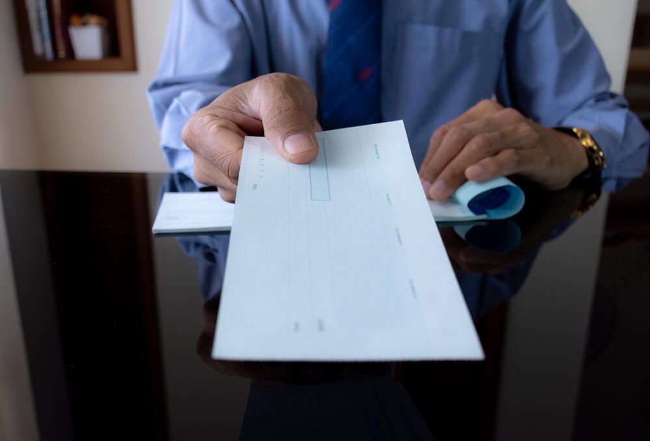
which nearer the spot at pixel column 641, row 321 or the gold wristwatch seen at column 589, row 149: spot at pixel column 641, row 321
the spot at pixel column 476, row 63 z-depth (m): 0.772
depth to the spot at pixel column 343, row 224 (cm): 37.4
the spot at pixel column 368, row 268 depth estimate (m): 0.352
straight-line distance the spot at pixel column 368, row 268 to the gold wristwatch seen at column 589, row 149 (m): 0.378
